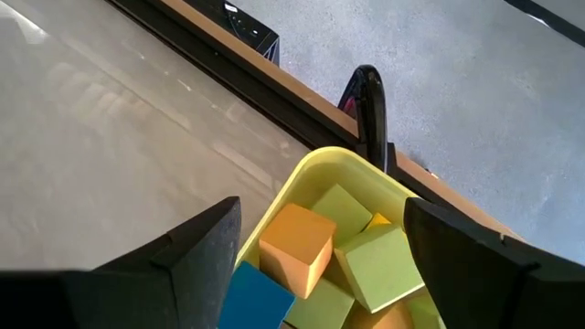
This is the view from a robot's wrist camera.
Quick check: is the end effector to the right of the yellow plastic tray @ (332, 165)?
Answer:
No.
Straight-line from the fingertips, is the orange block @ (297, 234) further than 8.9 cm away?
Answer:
No.
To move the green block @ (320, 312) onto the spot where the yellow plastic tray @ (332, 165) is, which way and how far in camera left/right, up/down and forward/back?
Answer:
Right by 0.6 cm, up by 7.6 cm and forward by 0.2 cm.
